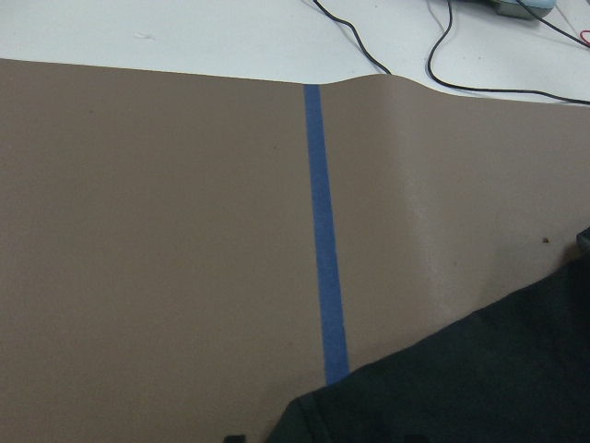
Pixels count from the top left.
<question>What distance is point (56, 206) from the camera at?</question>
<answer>Somewhere near 20.5 cm.</answer>
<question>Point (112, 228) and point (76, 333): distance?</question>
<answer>Best guess: 5.1 cm.</answer>
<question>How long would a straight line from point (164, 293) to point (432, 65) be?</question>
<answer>Roughly 43.8 cm.</answer>
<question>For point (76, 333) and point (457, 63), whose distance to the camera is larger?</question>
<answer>Point (457, 63) is the more distant one.</answer>
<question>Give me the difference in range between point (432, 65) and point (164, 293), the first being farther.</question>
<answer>by 31.4 cm</answer>
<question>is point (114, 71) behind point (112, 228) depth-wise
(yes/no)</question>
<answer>Yes</answer>
